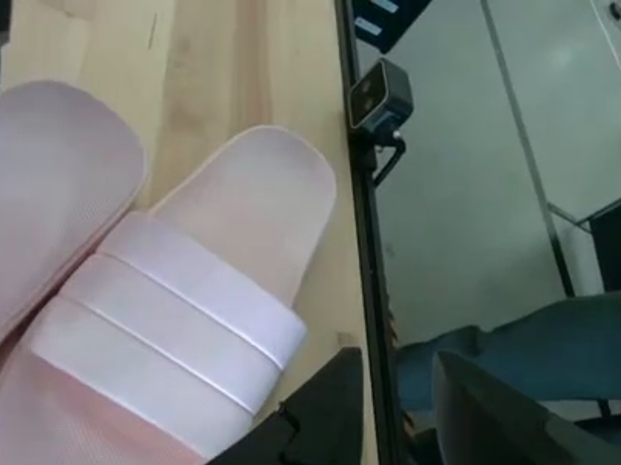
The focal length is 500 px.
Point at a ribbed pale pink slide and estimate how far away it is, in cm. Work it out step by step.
Location: (159, 345)
Edge pixels: (92, 256), (259, 406)
Apparent size = √((259 − 92)² + (406 − 256)²) = 224 px
Actual size ≈ 9.9 cm
Distance = focal length × actual size / apparent size = 500 × 9.9 / 224 = 22.1 cm
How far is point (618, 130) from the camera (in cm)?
292.6
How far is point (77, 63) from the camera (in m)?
0.299
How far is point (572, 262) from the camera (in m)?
2.063
